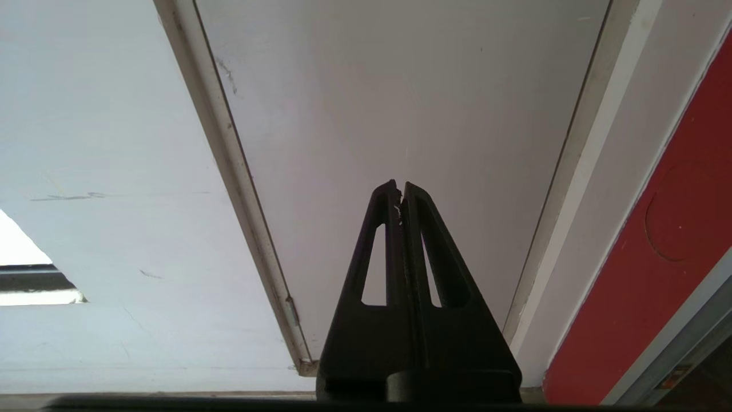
point [562, 115] camera depth ... 544 mm
point [637, 339] distance to camera ... 599 mm
greater camera distance (point [599, 273], point [657, 353]) ... point [599, 273]
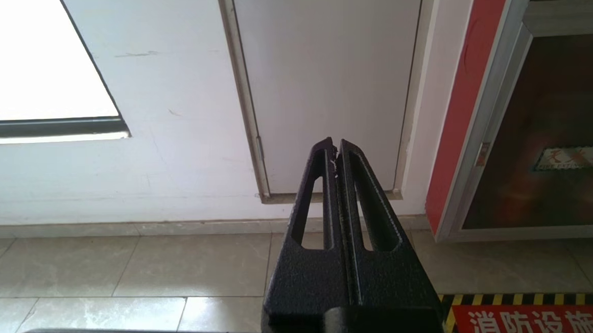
point [315, 225] camera depth ... 1449 mm
point [501, 254] distance to camera ... 1286 mm
greater camera distance (point [478, 186], point [469, 95]) ... point [478, 186]
